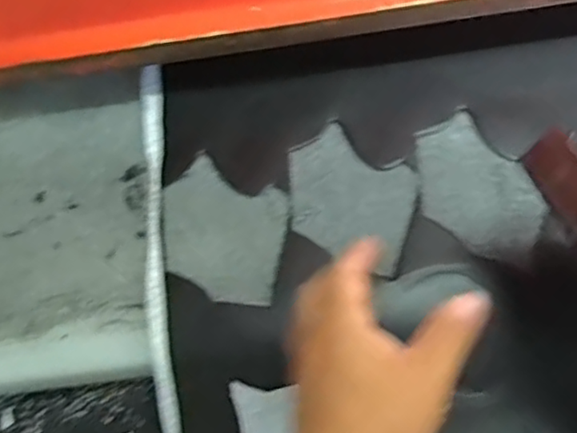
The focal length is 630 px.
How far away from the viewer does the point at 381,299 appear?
44.9cm

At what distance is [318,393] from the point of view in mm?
302

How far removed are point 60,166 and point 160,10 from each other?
0.16 metres

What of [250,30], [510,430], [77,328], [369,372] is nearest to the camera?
[369,372]

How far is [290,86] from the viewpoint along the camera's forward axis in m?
0.56

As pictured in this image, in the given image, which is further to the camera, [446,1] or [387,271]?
[446,1]

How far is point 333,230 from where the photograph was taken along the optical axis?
48.3cm

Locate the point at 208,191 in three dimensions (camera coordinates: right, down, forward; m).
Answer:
(-0.066, -0.020, 0.514)

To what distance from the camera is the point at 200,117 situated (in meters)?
0.54

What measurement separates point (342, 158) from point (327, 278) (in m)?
0.19

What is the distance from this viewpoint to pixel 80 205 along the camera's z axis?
515 mm

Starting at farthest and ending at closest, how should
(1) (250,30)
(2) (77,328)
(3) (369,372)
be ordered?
(1) (250,30), (2) (77,328), (3) (369,372)

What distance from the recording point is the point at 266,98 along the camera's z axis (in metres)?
0.55

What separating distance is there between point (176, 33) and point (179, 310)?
8.97 inches

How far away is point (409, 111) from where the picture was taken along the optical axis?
1.757 ft

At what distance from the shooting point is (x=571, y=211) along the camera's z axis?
1.161 ft

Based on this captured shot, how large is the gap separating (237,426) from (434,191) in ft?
0.76

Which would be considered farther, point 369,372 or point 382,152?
point 382,152

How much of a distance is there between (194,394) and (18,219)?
0.703 ft

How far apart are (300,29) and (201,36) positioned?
8.3 centimetres

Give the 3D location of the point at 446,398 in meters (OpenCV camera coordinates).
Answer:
(0.073, 0.084, 0.293)

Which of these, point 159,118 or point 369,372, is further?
point 159,118

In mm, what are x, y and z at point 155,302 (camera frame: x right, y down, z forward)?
(-98, 64, 461)
